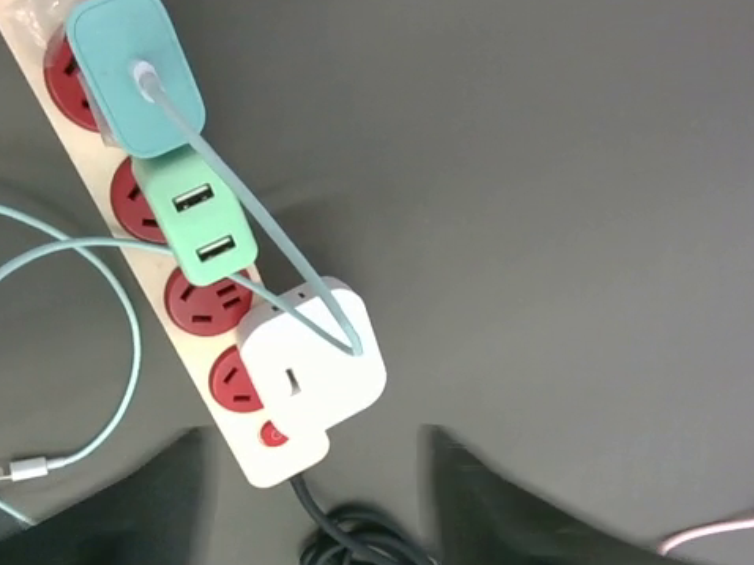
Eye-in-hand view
Q1. Which way should the gripper move sideways to line up with the green adapter at column 199, row 215, left or right?
A1. left

Q2. Along the camera's axes, how far is it from the plug at column 311, row 385 to the power strip at column 268, row 456 in each of left/right, up/down and forward/back?
A2. left by 2.1 cm, then down by 3.7 cm, then forward by 3.4 cm

Q3. With the power strip at column 268, row 456 as the destination, does the green adapter at column 199, row 215 travel closer to the camera or farther from the camera?
A3. farther

Q4. On screen, is the green adapter at column 199, row 215 positioned down or up compared with the plug at column 311, row 385?
A4. up

